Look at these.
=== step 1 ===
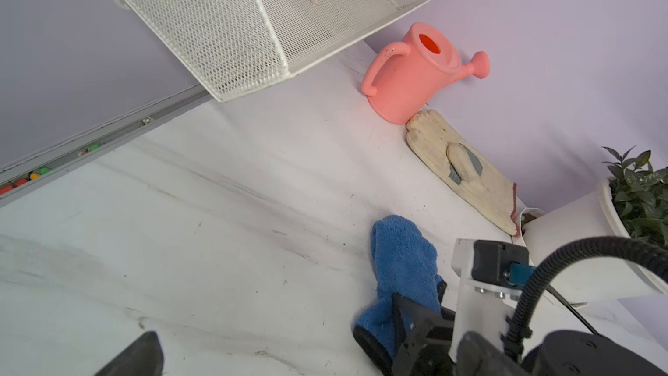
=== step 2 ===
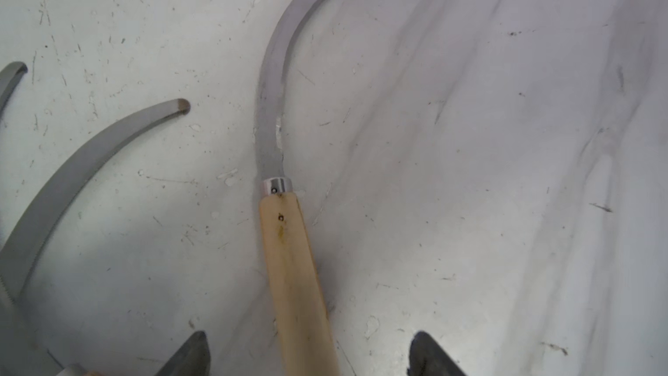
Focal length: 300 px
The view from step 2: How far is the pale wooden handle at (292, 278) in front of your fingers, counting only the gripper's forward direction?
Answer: The pale wooden handle at (292, 278): 1.4 inches.
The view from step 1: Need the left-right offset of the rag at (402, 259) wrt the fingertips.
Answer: I'd say 3.8 inches right.
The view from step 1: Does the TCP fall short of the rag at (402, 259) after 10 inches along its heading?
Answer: no
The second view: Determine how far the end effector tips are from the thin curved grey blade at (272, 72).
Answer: About 5.6 inches from the thin curved grey blade at (272, 72).
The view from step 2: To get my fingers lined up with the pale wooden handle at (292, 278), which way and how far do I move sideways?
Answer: That's 0.4 inches left.
